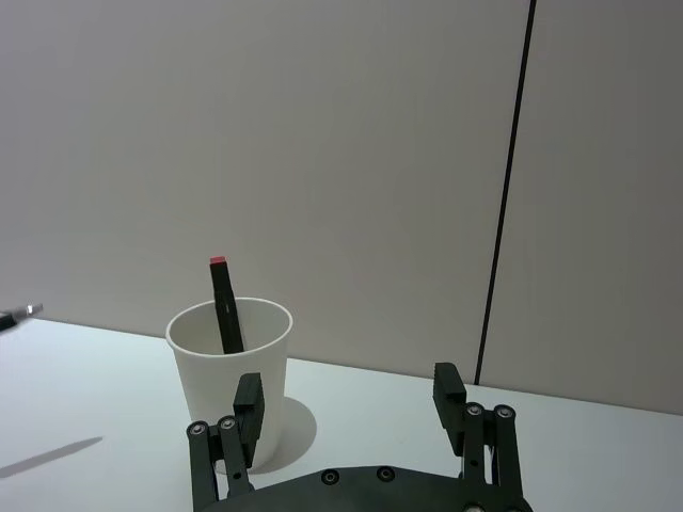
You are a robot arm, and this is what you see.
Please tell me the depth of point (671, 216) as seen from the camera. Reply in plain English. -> Point (671, 216) has a depth from the camera of 33.3 cm.
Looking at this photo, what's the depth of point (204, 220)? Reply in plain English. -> Point (204, 220) sits 44.3 cm from the camera.
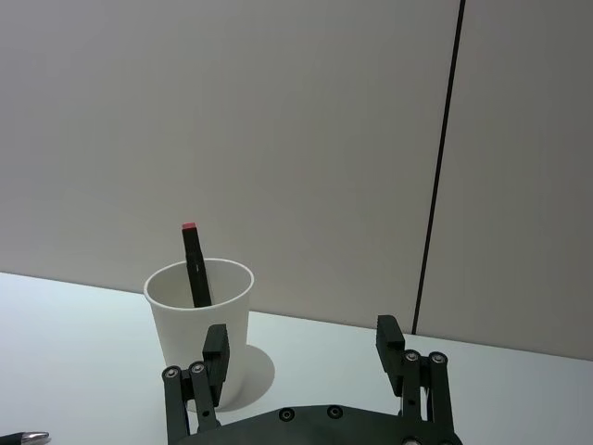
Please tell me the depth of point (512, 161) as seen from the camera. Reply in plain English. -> Point (512, 161) has a depth from the camera of 34.1 cm.
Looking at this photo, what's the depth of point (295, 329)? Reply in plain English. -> Point (295, 329) sits 43.6 cm from the camera.
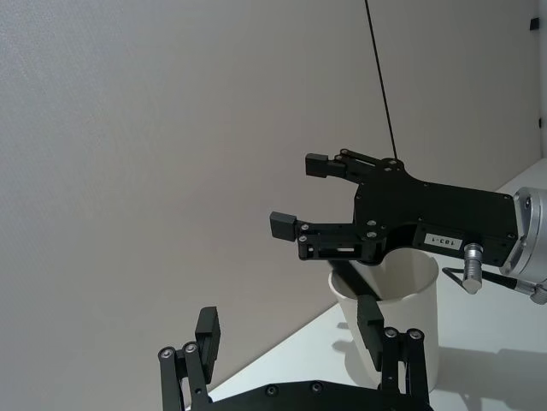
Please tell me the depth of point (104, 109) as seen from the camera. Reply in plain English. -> Point (104, 109) has a depth from the camera of 28.1 cm.
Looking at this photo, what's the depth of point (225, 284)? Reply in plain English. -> Point (225, 284) sits 35.5 cm from the camera.
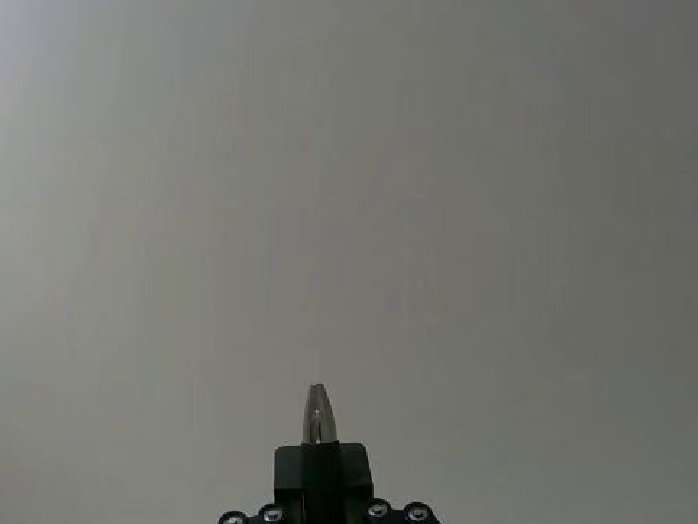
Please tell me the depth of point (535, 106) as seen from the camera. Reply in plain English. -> Point (535, 106) has a depth from the camera of 26.5 cm.
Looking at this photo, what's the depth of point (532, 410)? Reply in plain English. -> Point (532, 410) sits 32.1 cm from the camera.
